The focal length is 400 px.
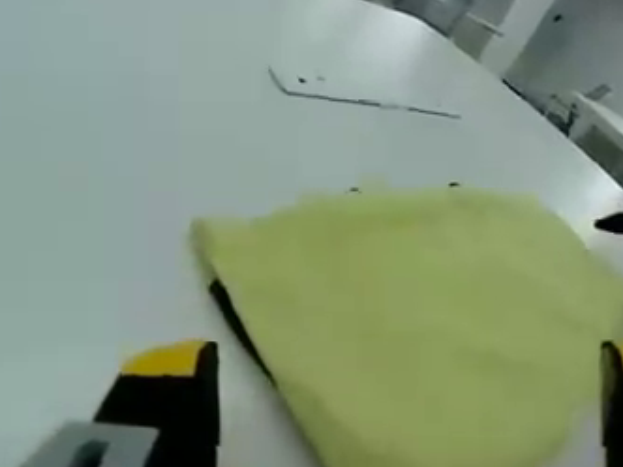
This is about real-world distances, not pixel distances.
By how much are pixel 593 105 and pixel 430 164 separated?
2.344 metres

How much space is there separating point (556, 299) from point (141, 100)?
377mm

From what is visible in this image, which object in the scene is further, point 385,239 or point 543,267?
point 543,267

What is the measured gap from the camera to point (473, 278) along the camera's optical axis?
270 mm

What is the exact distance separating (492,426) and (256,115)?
0.294 m

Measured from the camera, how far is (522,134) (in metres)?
0.611

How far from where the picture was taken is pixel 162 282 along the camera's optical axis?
0.192 meters

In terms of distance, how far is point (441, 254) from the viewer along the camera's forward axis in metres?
0.277

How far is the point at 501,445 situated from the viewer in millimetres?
174

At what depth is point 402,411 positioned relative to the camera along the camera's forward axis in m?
0.177

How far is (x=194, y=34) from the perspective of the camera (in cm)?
39.9

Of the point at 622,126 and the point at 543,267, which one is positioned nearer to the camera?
the point at 543,267

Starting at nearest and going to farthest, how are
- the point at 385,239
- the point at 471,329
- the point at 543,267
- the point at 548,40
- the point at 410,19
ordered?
the point at 471,329 → the point at 385,239 → the point at 543,267 → the point at 410,19 → the point at 548,40

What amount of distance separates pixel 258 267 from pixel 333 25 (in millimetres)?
570

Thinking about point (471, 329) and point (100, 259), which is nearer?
point (100, 259)

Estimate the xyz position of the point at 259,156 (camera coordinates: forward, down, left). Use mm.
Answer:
(292, -56, 40)

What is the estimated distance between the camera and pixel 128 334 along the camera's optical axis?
165 millimetres

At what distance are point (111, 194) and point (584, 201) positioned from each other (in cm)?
60.4

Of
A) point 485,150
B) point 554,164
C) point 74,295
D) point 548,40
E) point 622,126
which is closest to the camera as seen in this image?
point 74,295

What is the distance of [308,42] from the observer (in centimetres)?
51.6

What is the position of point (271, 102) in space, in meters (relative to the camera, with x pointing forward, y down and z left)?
(0.358, -0.121, 0.041)

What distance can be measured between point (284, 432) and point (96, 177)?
176 mm

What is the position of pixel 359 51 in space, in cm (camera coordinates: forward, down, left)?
(57.1, -28.4, -6.7)
